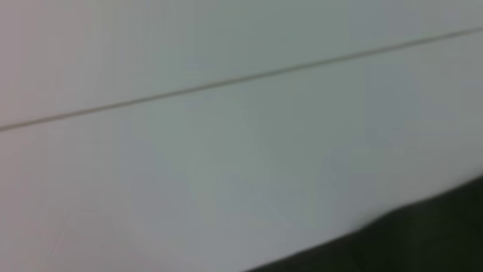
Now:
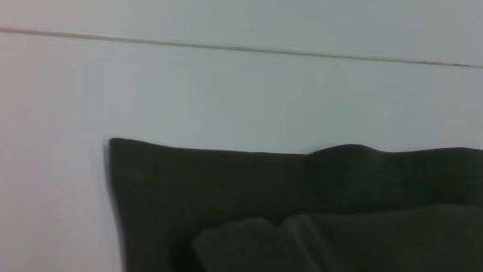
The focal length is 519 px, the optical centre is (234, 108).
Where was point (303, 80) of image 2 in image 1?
[290, 106]
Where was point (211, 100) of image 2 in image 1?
[192, 155]
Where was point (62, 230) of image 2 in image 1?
out of view
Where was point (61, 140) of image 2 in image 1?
[36, 243]
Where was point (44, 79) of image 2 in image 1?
[12, 181]
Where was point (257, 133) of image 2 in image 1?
[248, 178]
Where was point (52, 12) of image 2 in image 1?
[12, 106]
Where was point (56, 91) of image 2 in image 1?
[26, 189]
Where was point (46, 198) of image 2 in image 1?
out of view
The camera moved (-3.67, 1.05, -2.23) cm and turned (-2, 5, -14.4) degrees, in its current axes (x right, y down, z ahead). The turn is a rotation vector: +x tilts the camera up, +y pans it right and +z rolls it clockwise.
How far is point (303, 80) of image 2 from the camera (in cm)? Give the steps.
Same point in image 1: (290, 106)
Lens distortion: small
Corrected for the turn = (290, 106) rotated by (2, -5, 14.4) degrees = (246, 96)
Shift in x = 246 - 303 = -57 px
Pixels from centre = 246 - 234 = 12 px
Depth = (focal length · move right - pixels from centre · move ahead) / shift = (519 · (-3.67) - 12 · (-2.23)) / (-57) = (-1904.73 - (-26.76)) / (-57) = -1877.97 / (-57) = 32.9 cm
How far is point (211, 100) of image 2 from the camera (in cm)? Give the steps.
Same point in image 1: (192, 155)
Lens distortion: small
Corrected for the turn = (192, 155) rotated by (2, -5, 14.4) degrees = (138, 120)
Shift in x = 138 - 211 = -73 px
Pixels from centre = 138 - 234 = -96 px
Depth = (focal length · move right - pixels from centre · move ahead) / shift = (519 · (-3.67) - (-96) · (-2.23)) / (-73) = (-1904.73 - 214.08) / (-73) = -2118.81 / (-73) = 29.0 cm
